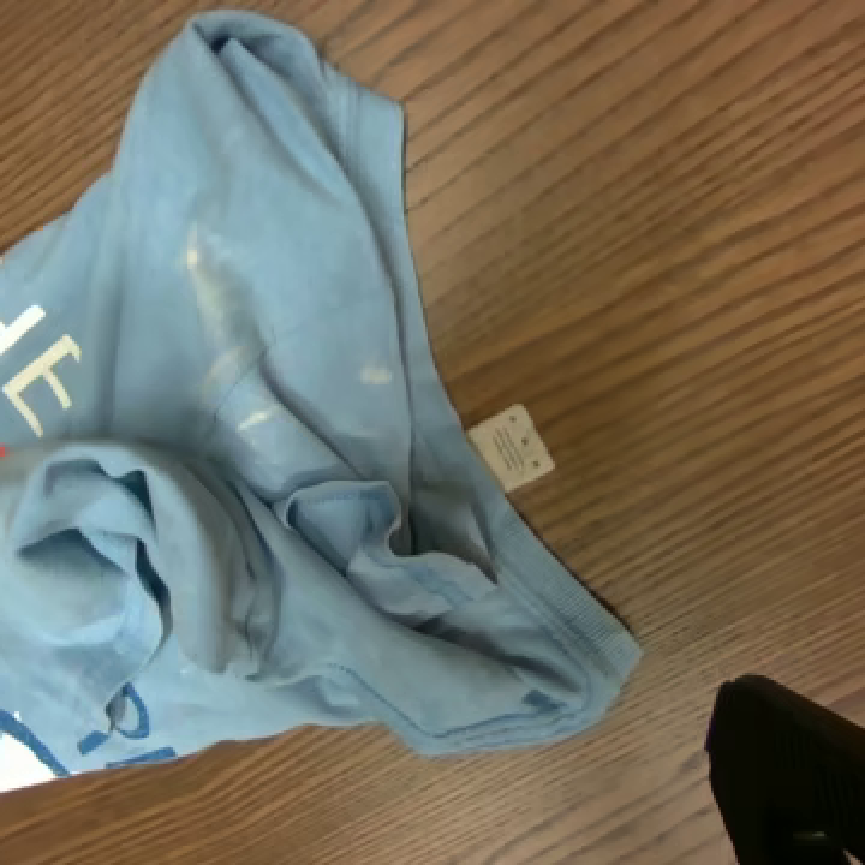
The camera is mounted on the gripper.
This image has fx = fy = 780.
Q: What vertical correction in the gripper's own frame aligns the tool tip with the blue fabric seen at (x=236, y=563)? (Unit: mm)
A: 64 down
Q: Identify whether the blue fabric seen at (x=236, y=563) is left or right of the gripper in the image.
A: left
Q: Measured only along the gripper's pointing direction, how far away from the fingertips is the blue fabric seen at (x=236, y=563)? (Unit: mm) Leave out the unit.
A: 126
